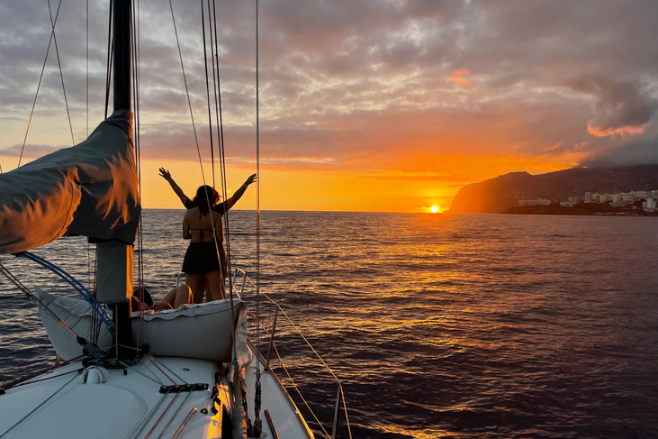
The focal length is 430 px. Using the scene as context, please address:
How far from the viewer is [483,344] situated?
11.7 m

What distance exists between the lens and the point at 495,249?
4548 cm

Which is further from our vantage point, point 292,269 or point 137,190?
point 292,269

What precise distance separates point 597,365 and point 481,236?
61.5 meters

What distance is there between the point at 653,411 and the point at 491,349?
3.82 metres

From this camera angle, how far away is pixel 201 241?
6.70m

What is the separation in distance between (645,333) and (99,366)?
15249 millimetres

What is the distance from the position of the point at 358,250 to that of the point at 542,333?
29079 millimetres

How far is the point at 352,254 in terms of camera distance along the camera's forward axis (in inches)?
1452

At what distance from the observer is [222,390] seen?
13.7 feet

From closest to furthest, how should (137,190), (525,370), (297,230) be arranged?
(137,190) < (525,370) < (297,230)

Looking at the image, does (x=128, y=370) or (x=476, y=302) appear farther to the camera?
(x=476, y=302)

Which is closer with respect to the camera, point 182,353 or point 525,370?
point 182,353

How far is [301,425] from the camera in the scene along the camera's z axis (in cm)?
413

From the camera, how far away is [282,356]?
10.1 meters

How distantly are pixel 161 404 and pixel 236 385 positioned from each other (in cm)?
135

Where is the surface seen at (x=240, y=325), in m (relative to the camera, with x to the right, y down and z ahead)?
(-0.96, 1.16, 4.67)

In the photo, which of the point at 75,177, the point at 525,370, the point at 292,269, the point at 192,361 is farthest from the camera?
the point at 292,269

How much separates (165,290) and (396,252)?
2644cm

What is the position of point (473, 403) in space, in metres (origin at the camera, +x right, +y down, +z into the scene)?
(2.76, 3.50, 8.11)

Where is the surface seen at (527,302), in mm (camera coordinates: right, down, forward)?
(8281, 3451, 17710)

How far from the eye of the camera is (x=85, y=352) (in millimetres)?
4323

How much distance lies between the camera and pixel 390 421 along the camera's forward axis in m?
7.40
